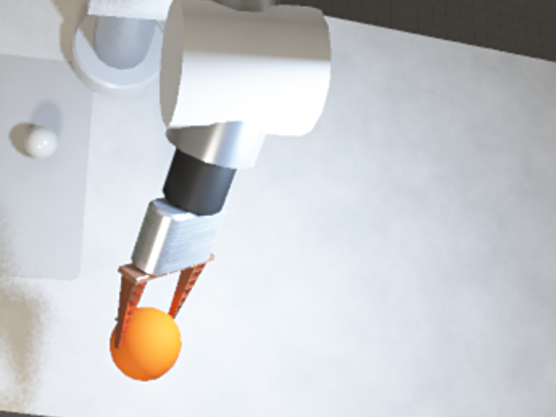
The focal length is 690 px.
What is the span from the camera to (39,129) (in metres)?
0.84

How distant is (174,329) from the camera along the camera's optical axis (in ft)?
2.03

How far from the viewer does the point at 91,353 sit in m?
0.83

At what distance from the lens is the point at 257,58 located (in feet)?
1.62

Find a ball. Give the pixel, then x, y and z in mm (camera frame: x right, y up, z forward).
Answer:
(41, 142), at (-298, 83, 834)

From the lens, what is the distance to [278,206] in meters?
0.96
